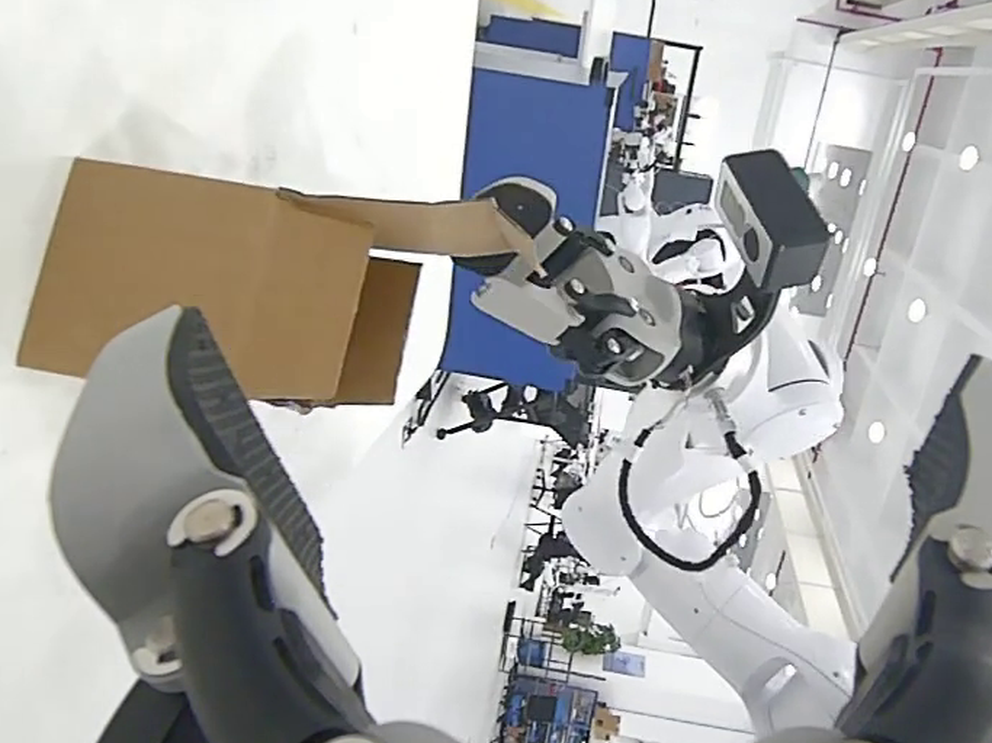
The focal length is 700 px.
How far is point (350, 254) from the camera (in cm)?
29.7
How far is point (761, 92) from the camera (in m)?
6.987
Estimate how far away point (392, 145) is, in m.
0.573
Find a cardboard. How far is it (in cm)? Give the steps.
Position in the image: (307, 315)
Opposite edges: (263, 398), (285, 192)
Size in pixels = sqrt((285 - 263)^2 + (398 - 192)^2) = 207 px
Real size ≈ 8.2 cm
Distance from the camera = focal length * real size / size in pixels = 700 * 8.2 / 207 = 27.7 cm
